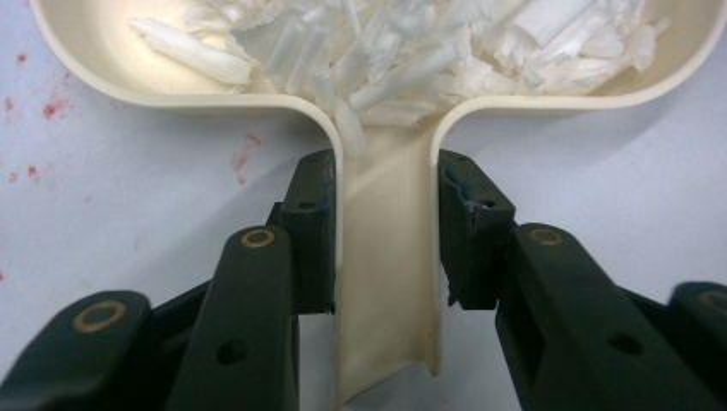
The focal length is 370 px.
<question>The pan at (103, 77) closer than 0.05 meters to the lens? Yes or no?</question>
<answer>No</answer>
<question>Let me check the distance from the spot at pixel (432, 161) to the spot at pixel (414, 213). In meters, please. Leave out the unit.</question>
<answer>0.015</answer>
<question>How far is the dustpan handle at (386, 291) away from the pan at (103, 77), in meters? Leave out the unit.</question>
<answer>0.086</answer>
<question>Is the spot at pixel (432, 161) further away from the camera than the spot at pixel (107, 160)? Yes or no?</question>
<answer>No</answer>
